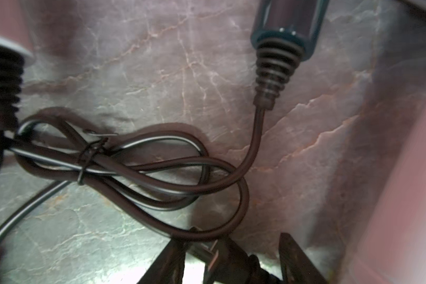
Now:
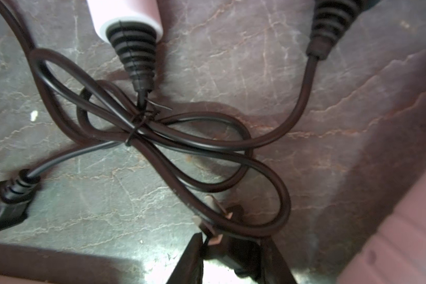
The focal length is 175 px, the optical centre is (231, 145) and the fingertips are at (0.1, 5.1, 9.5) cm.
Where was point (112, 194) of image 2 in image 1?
[16, 247]
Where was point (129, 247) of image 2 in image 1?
out of view
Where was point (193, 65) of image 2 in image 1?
[107, 102]
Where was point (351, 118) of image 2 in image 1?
[264, 156]
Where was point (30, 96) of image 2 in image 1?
out of view
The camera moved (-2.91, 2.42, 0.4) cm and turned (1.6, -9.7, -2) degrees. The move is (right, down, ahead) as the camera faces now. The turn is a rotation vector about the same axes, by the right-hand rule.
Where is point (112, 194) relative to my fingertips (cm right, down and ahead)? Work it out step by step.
In image 1: (16, 247)
Lens distortion: small
Without the rotation = (16, 247) rotated by (-1.6, 9.7, 2) degrees = (73, 230)
Disparity in x = 73 - 112 = -39 px
Pixels from centre = 73 - 231 = -158 px
Depth = (focal length × move right - pixels from centre × move ahead) / disparity = (175 × (-2.91) - (-158) × 0.4) / (-39) = (-509.25 - (-63.2)) / (-39) = -446.05 / (-39) = 11.4 cm
Right of the camera ≈ -7.8 cm
Down from the camera ≈ 3.0 cm
Offset = (right, down, depth) - fingertips = (-7.8, 3.0, 11.4) - (0.1, 5.1, 9.5) = (-7.9, -2.1, 1.9) cm
Is that point where the fingertips would close? no
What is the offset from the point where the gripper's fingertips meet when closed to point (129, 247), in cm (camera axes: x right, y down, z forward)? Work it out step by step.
In image 1: out of view, so can't triangulate
Depth ≈ 11.3 cm
Right of the camera ≈ -6.6 cm
Down from the camera ≈ 6.1 cm
Offset = (right, down, depth) - fingertips = (-6.6, 6.1, 11.3) - (0.1, 5.1, 9.5) = (-6.7, 1.0, 1.8) cm
Is that point where the fingertips would close? no
